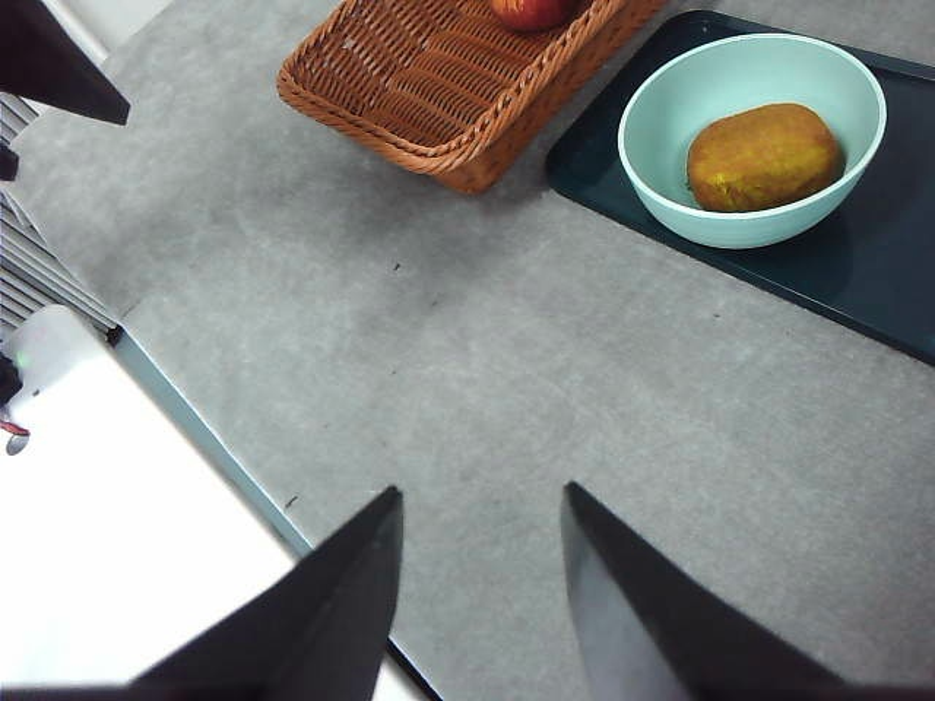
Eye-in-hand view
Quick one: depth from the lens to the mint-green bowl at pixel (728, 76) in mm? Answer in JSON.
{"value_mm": 361}
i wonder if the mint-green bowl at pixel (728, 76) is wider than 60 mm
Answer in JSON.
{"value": true}
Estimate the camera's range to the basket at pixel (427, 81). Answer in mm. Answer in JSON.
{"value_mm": 489}
